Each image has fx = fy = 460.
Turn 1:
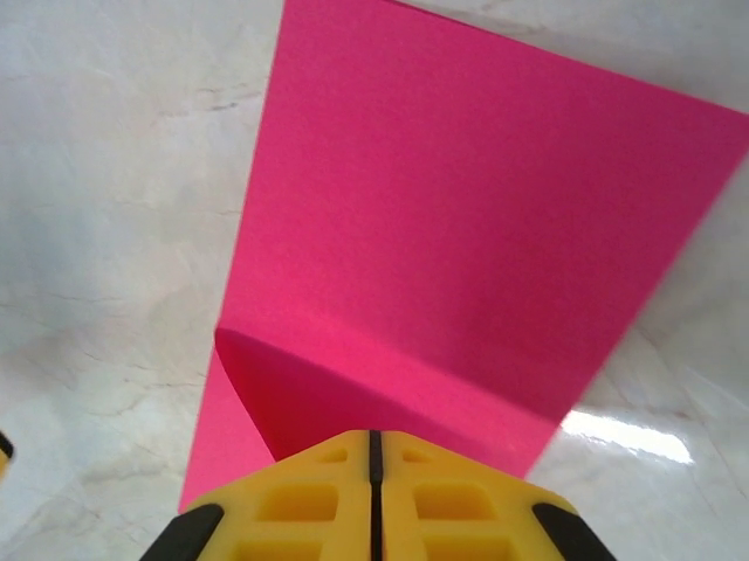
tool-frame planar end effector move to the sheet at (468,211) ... right by 0.8 inches / up by 1.7 inches
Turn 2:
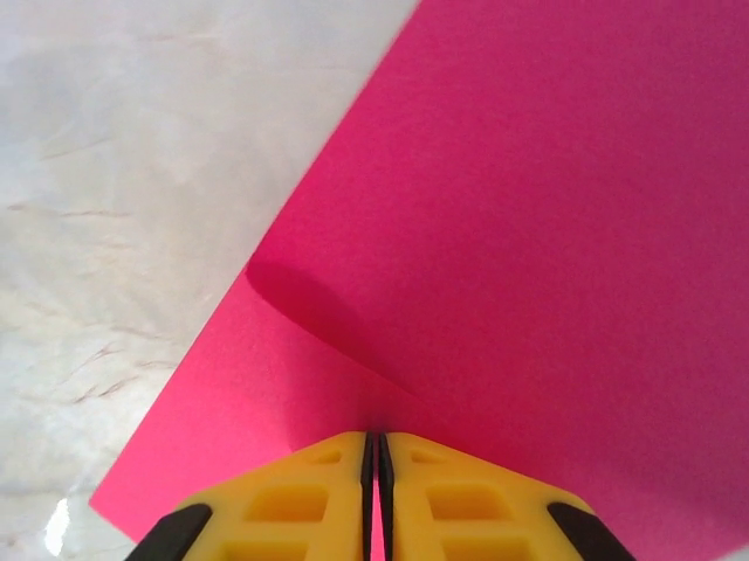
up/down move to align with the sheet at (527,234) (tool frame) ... up by 1.9 inches
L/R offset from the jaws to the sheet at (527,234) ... right by 0.9 inches
